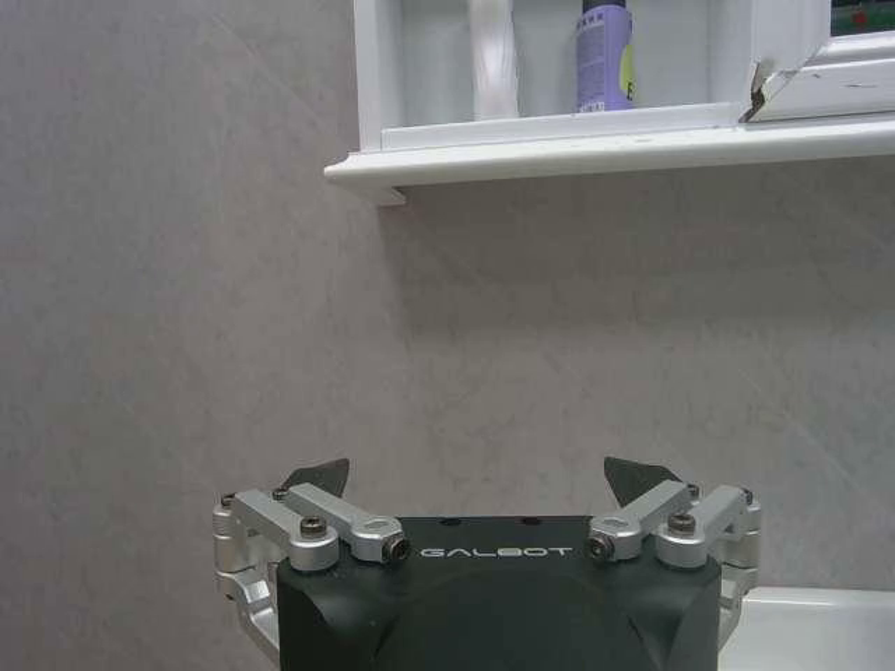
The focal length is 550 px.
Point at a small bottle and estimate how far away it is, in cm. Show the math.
Position in the image: (607, 24)
Edges: (578, 55), (632, 55)
Size in pixels = 632 − 578 = 54 px
True size ≈ 4.2 cm
Distance from the camera = focal length × true size / size in pixels = 550 × 4.2 / 54 = 42.8 cm
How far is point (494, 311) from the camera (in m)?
0.52
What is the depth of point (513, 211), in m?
0.51
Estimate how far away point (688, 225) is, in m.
0.48
